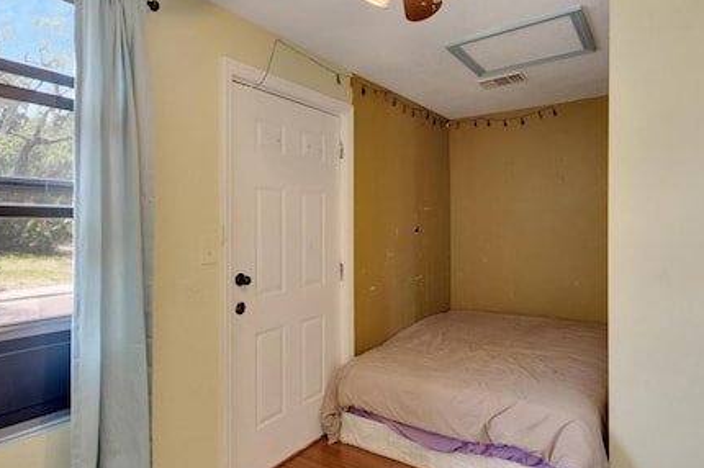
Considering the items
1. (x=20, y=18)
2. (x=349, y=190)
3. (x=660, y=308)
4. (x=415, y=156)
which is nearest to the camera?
(x=20, y=18)

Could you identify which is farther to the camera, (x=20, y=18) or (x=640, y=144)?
(x=640, y=144)

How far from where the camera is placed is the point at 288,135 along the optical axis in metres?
2.55

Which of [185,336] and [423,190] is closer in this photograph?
[185,336]

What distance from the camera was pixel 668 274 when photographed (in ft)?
6.33

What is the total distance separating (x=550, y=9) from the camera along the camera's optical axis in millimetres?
2151

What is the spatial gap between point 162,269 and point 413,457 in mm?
1695

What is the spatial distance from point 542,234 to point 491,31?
220cm

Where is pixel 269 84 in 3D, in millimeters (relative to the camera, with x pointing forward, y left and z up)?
(2384, 449, 812)

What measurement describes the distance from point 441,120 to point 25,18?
3.46 metres

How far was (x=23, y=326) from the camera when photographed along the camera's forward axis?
1486mm

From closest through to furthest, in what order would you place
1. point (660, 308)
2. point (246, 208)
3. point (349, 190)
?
point (660, 308)
point (246, 208)
point (349, 190)

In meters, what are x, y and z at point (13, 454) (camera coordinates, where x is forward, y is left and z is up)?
(1.43, 1.10, -0.72)

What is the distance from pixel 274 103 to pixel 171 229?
0.97 m

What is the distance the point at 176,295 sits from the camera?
1923mm

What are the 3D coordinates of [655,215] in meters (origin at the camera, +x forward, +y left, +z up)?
(1.95, -1.32, 0.08)

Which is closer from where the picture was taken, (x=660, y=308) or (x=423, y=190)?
(x=660, y=308)

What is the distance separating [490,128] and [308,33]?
243 cm

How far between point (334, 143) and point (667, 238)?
187 centimetres

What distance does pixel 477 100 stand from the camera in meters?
3.70

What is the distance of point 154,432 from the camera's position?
1831 mm

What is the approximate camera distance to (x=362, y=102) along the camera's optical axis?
314 cm

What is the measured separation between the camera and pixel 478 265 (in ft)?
14.3
